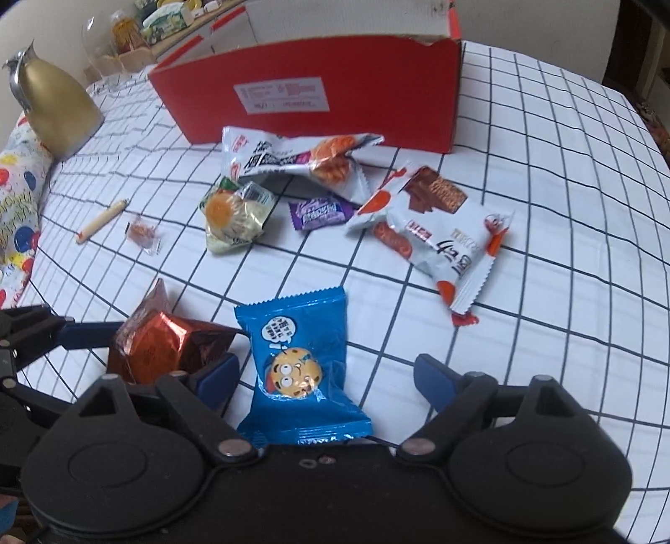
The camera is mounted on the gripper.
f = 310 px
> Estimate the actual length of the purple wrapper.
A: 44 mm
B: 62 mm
A
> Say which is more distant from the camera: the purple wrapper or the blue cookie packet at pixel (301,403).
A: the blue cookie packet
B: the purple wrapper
B
